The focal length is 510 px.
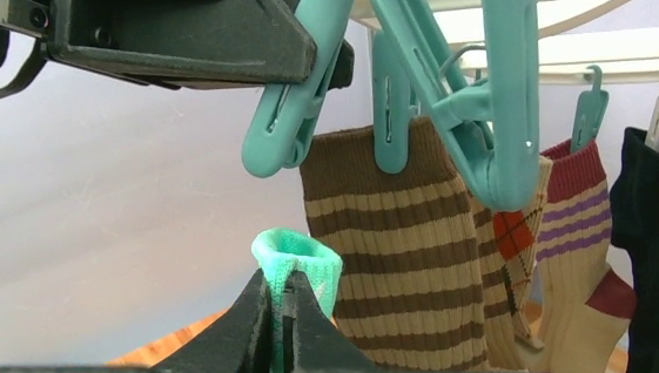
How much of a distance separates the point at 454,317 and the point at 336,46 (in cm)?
14.8

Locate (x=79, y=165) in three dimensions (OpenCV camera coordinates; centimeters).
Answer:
(-34.4, -2.8, 67.8)

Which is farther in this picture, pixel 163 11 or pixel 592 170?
pixel 592 170

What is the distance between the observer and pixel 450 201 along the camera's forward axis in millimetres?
215

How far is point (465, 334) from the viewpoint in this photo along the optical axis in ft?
0.81

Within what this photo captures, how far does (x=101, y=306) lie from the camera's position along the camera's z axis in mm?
751

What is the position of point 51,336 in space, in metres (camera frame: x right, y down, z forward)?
(-0.418, 0.224, 0.721)

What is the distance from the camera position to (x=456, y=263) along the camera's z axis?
0.23 meters

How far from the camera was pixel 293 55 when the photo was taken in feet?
0.47

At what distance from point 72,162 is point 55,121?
0.06 m

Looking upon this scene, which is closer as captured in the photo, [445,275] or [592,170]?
[445,275]

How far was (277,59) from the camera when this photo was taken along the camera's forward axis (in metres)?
0.14

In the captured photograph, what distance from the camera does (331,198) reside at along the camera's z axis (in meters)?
0.23

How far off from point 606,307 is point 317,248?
1.452ft

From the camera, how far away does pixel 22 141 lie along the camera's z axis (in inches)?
24.93

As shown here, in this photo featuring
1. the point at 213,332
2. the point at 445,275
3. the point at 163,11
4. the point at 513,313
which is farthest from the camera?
the point at 513,313

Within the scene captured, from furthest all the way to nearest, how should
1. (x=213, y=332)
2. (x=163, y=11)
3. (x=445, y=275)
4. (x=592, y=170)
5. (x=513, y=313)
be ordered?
(x=592, y=170), (x=513, y=313), (x=445, y=275), (x=163, y=11), (x=213, y=332)

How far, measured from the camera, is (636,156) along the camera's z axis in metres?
0.42

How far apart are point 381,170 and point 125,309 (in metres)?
0.68

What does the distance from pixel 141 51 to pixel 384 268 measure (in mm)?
139

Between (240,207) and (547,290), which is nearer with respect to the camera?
(547,290)

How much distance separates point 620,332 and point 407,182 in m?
0.41

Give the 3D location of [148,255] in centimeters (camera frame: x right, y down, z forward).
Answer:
(-28.2, 10.7, 76.8)
